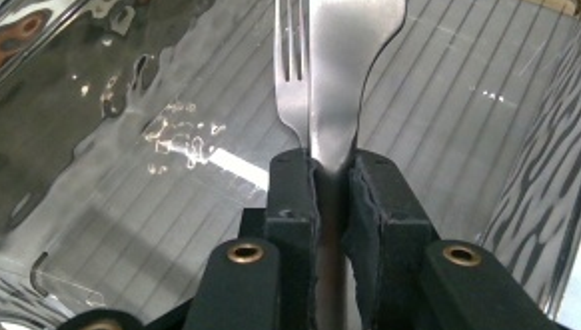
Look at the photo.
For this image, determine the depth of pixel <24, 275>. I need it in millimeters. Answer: 175
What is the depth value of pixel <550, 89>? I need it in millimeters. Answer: 196
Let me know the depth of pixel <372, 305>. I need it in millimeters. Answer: 77
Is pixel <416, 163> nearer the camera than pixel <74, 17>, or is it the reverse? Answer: pixel <74, 17>
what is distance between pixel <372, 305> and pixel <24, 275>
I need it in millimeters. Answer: 157
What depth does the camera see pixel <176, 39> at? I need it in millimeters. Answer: 194
